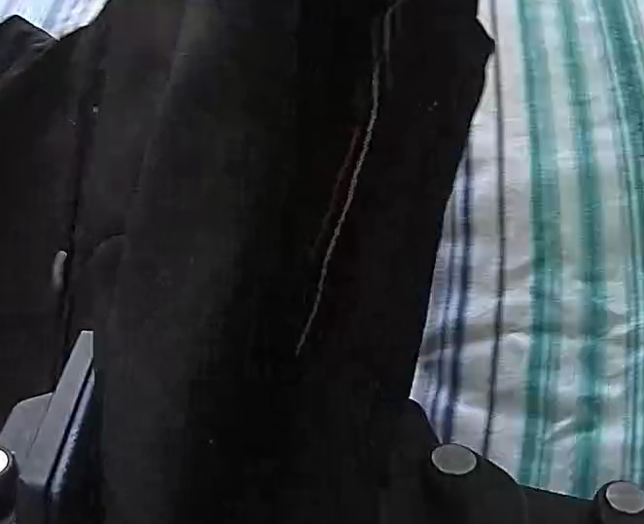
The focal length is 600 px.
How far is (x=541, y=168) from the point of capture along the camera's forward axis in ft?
0.763

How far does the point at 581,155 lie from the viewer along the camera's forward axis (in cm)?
22.5

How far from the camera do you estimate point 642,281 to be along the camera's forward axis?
0.641ft

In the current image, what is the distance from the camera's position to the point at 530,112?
0.244m

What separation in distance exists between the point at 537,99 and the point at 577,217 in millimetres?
59

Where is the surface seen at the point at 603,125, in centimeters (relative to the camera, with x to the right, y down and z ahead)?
(11.8, -5.2, 22.3)

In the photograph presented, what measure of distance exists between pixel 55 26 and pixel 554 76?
1.804 ft

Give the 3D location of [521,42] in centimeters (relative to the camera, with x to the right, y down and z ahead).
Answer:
(9.7, -9.9, 25.7)

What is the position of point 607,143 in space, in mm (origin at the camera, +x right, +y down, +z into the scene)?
(117, -44, 220)

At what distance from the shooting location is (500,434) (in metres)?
0.202

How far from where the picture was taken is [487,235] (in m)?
0.235

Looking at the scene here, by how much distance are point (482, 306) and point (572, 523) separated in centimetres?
15.3

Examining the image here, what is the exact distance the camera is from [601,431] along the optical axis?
183 mm

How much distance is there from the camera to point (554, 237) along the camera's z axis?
0.722 ft

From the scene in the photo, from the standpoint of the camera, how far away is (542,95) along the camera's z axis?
24.3 cm
